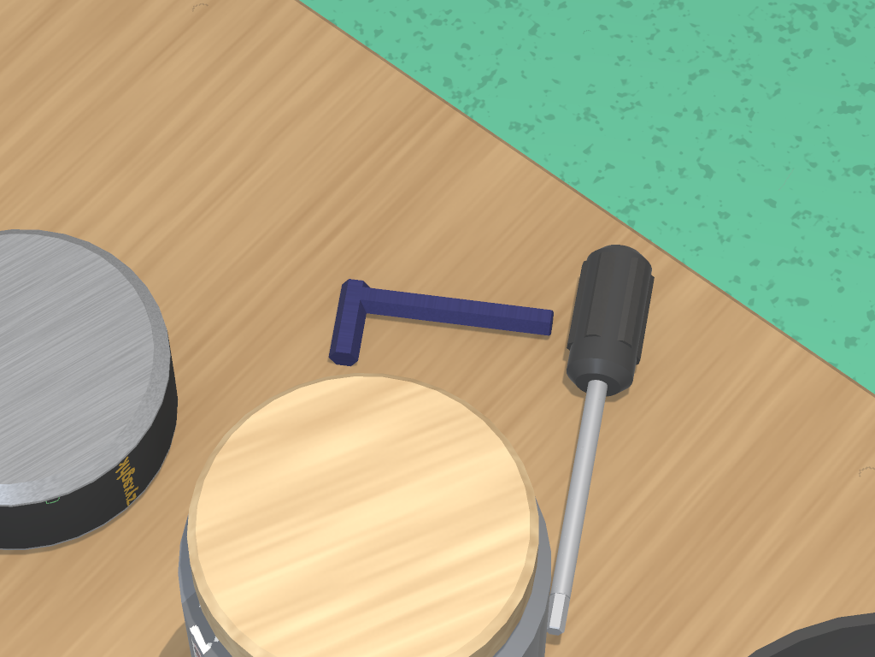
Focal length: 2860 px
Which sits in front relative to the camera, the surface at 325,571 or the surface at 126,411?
It's the surface at 325,571.
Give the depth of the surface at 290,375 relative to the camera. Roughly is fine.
800 mm.
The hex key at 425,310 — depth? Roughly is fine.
803 mm, roughly.
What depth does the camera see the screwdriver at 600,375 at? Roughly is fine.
783 mm, roughly.
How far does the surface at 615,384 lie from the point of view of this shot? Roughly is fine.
785 mm, roughly.
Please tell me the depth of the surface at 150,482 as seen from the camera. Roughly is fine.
The depth is 778 mm.
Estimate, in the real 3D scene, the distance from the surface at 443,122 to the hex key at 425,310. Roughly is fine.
I get 69 mm.
